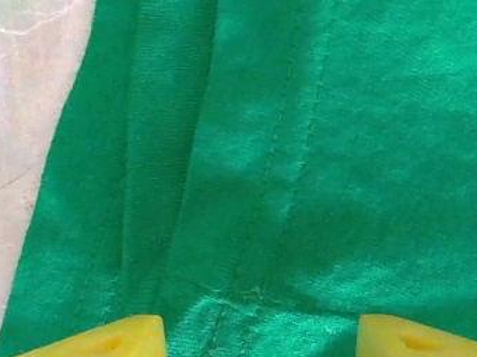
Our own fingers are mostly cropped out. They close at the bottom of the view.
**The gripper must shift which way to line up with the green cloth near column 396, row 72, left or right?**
Right

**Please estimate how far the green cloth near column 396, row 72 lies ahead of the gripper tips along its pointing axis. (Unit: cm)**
2.7 centimetres

